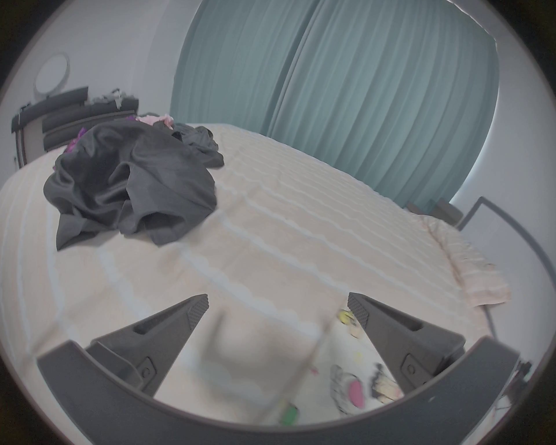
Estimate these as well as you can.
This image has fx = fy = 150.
How far is the point at <256, 89> from the point at <302, 185>? Report lengths in centimeters. Reply in plain English.
=> The actual distance between the point at <256, 89> and the point at <302, 185> is close to 127.0 cm.
camera to the point at <343, 156> distance pls
Report lengths in centimeters. Reply in plain English.
=> The range from the camera to the point at <343, 156> is 108.4 cm.
Is the point at <230, 273> nearer to the camera than the point at <302, 185>, or the other way round? Reply in plain English.
=> In the depth comparison of the point at <302, 185> and the point at <230, 273>, the closer one is the point at <230, 273>.
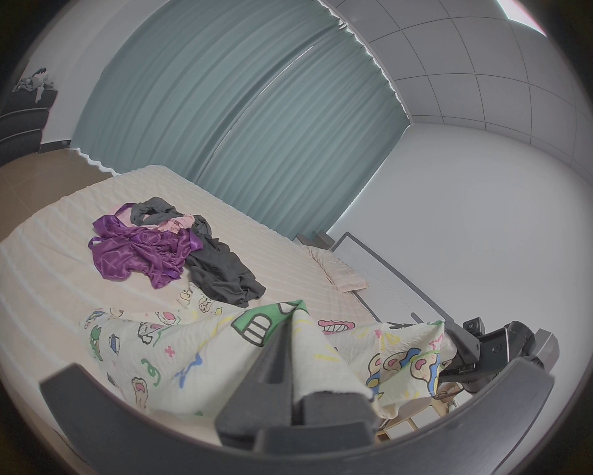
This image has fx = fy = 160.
How far is the point at <289, 229> from the point at <192, 130>? Report lengths in centimeters. Reply in plain English.
=> The actual distance between the point at <289, 229> and the point at <192, 130> is close to 147.7 cm.
camera to the point at <250, 124> distance pls
Report lengths in centimeters. Reply in plain English.
=> The range from the camera to the point at <250, 124> is 126.7 cm.
Is the point at <289, 229> nearer to the camera than the point at <192, 130>, or the other way round? Reply in plain English.
=> In the depth comparison of the point at <192, 130> and the point at <289, 229>, the closer one is the point at <192, 130>.
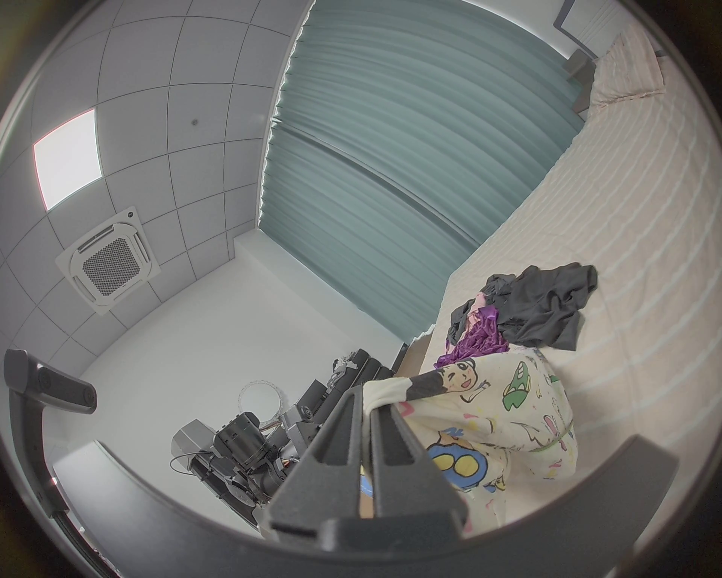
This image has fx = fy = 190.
How far is the point at <256, 397> from the point at <351, 370>? Report lengths in centimeters. Reply in plain English.
=> The actual distance between the point at <256, 397> and the point at <351, 370> is close to 112.7 cm.
camera to the point at <353, 302> distance pls
Report lengths in centimeters. Reply in plain English.
=> The range from the camera to the point at <353, 302> is 265.7 cm.
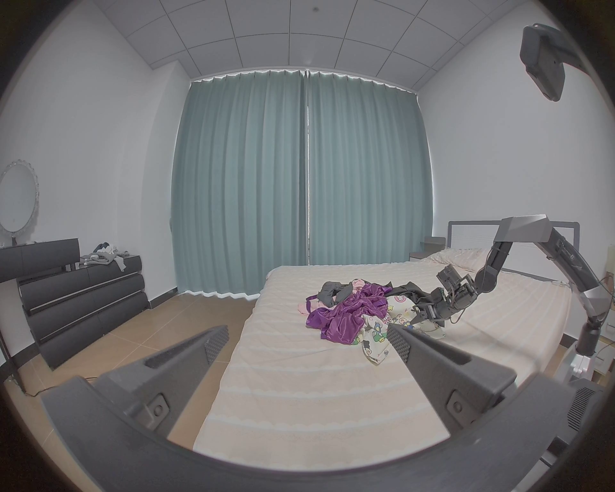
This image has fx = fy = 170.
How far is the point at <395, 136> from the point at <335, 153>? Report lengths in centimeters. Reply in plain English.
=> The actual distance between the point at <395, 136> and the point at <335, 153> is close to 89.1 cm.
camera to the point at <335, 153> distance pls
Report lengths in centimeters. Reply in plain English.
=> The range from the camera to the point at <335, 153> is 169.8 cm.
